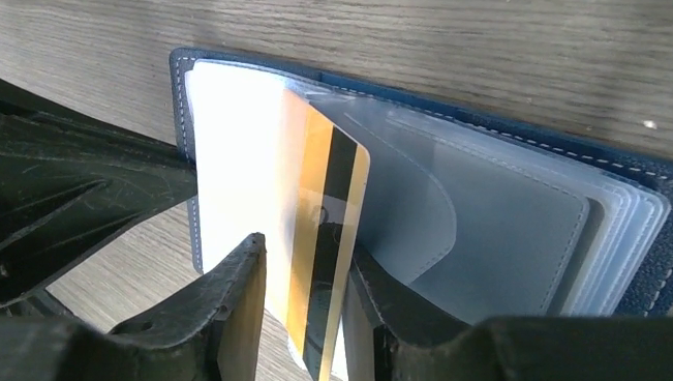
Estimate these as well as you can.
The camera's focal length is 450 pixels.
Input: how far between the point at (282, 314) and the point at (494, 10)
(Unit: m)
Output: 0.117 m
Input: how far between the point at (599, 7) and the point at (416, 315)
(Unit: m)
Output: 0.076 m
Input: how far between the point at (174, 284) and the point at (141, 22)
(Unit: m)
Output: 0.131 m
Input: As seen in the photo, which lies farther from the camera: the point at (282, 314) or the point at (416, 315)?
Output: The point at (282, 314)
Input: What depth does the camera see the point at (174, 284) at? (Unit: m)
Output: 0.234 m
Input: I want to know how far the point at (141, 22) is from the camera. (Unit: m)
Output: 0.183 m
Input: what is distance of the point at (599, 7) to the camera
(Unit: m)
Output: 0.098 m
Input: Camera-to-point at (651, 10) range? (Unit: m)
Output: 0.094 m
